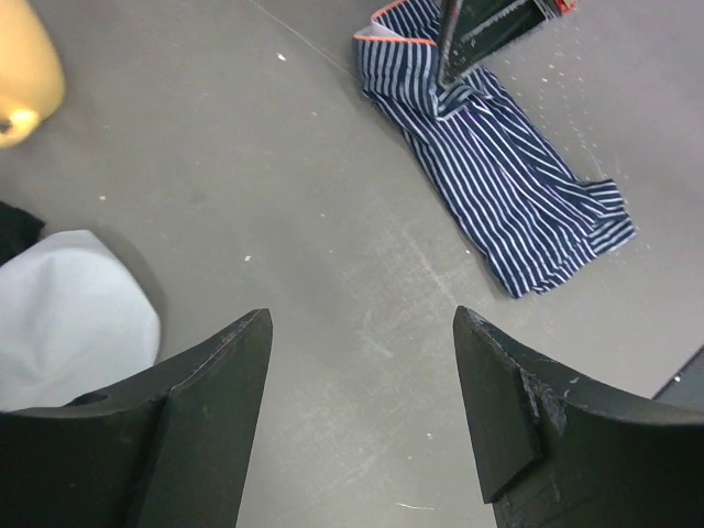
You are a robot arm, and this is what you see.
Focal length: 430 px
**In a list sorted by increasing x-coordinate, would an object exactly at the image centre come before or after the striped cloth at (x=539, y=222)?**
Before

**If the yellow mug at (x=33, y=85) were pushed a little toward the right edge of the frame, would it get farther from the centre?**
No

